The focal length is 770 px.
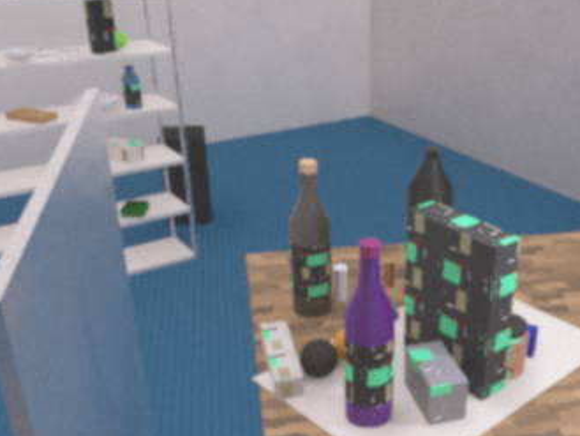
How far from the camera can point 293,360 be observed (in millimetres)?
1296

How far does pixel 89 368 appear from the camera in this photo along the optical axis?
125.1cm

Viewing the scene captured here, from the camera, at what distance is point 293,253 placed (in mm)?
1463

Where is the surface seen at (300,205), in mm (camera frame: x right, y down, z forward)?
(23, -20, 1431)

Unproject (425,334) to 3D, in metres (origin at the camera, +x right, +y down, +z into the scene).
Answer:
(0.231, 0.200, 1.297)

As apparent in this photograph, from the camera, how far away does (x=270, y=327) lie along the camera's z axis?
1.40 metres

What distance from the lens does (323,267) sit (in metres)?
1.46

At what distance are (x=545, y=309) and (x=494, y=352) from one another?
0.34 meters

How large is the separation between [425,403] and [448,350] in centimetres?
12.0

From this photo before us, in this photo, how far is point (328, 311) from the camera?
1510mm

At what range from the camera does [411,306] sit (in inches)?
51.57

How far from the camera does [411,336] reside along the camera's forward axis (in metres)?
1.33

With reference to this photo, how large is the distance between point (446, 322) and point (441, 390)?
5.35 inches

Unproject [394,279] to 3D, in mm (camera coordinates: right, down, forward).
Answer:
(216, 129, 1594)

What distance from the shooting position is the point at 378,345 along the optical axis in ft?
3.67
